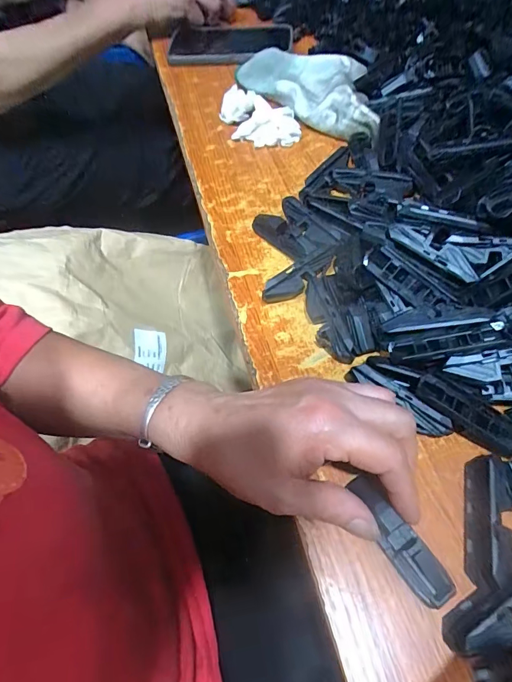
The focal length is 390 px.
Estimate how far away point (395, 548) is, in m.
0.22
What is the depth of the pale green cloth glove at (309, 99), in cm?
45.3
